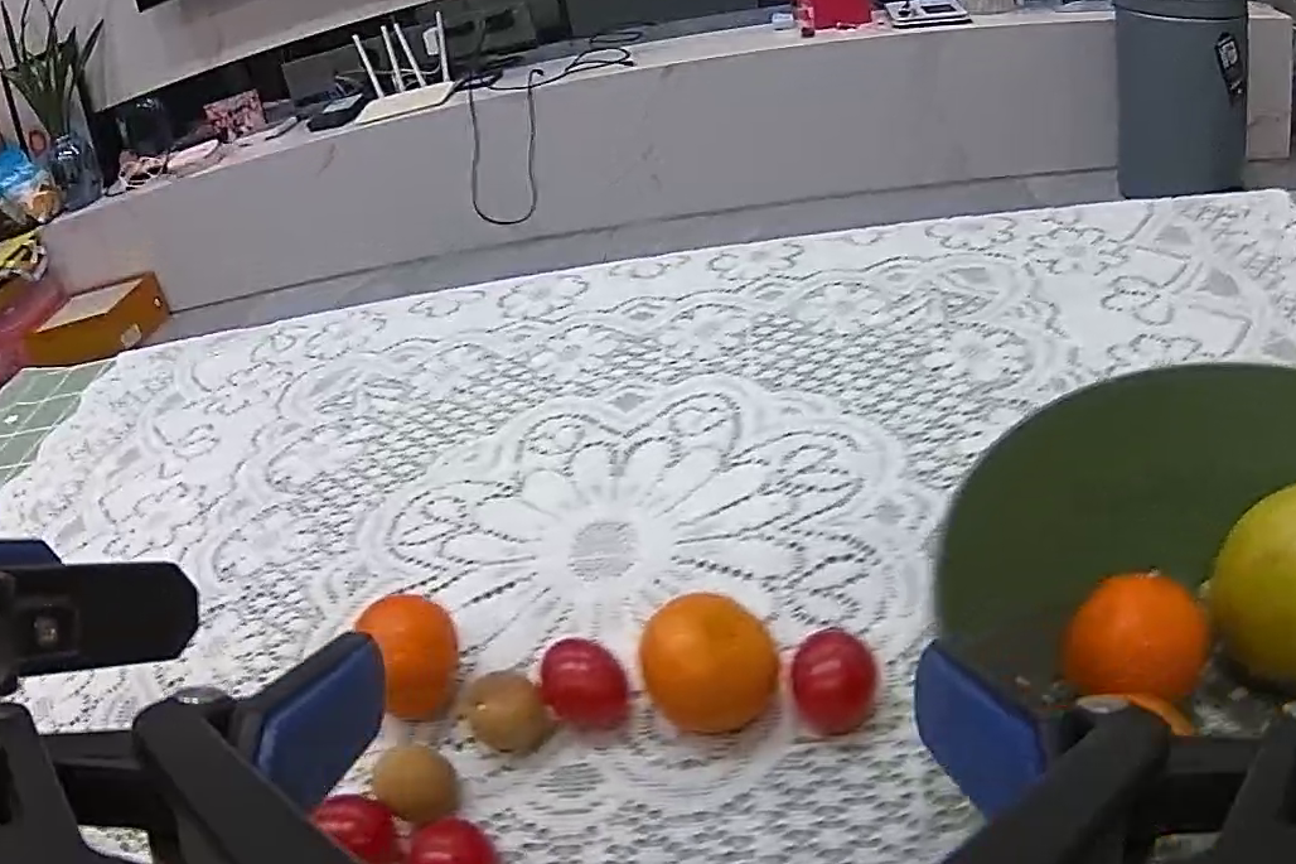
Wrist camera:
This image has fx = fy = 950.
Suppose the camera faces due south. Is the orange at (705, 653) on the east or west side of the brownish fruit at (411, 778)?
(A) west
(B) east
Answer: A
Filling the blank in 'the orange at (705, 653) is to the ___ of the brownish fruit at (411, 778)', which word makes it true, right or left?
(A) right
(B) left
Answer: A
